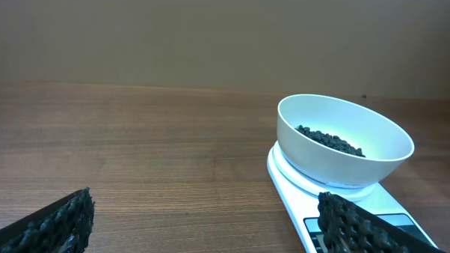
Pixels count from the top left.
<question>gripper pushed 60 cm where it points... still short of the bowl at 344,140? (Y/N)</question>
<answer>N</answer>
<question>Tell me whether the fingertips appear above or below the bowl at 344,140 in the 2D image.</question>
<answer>below</answer>
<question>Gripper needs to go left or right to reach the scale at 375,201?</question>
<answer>right</answer>
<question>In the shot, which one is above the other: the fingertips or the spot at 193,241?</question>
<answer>the fingertips</answer>
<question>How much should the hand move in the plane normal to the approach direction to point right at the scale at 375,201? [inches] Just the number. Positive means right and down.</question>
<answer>8.3, 6.3</answer>
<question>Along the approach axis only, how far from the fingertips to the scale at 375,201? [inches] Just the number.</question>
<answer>6.3</answer>
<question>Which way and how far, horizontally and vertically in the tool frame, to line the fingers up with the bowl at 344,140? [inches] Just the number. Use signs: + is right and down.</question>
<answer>8.4, 5.1</answer>
